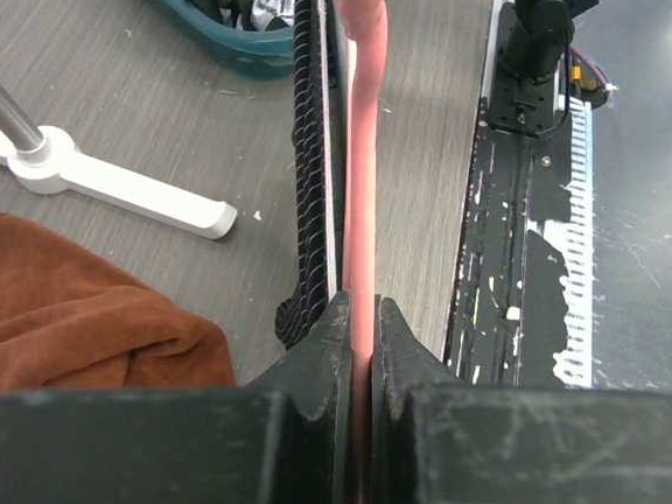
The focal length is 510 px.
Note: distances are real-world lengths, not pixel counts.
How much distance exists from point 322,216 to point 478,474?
0.135m

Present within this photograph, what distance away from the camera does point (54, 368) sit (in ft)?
1.158

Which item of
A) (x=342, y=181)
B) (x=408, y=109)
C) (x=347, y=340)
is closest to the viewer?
(x=347, y=340)

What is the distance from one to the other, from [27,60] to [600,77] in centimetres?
63.4

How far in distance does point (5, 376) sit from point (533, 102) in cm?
54.0

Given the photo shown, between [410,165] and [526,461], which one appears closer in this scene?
[526,461]

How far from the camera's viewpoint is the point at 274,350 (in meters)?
0.426

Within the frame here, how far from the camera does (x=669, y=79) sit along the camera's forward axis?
23.02 inches

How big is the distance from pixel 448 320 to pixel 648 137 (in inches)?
13.02

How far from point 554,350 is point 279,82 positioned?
0.389 meters

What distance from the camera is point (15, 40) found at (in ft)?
1.812

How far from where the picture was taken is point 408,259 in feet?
1.532

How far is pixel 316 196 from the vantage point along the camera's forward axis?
0.168 metres

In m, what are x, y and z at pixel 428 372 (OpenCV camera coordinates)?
(0.016, 0.021, 0.088)

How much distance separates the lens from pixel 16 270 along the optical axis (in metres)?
0.435

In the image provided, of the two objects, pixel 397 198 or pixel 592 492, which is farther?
pixel 397 198

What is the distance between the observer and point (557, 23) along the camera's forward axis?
1.524ft

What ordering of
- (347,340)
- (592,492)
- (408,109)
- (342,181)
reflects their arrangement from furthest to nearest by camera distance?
(408,109) → (342,181) → (347,340) → (592,492)

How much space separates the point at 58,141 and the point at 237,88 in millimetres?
180

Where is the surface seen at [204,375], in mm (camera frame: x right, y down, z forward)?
(-98, 93, 388)

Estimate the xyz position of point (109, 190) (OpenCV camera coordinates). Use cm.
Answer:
(-20.1, -5.5, 45.9)

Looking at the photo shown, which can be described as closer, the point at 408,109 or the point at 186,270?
the point at 186,270

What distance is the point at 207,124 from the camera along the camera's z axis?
519mm
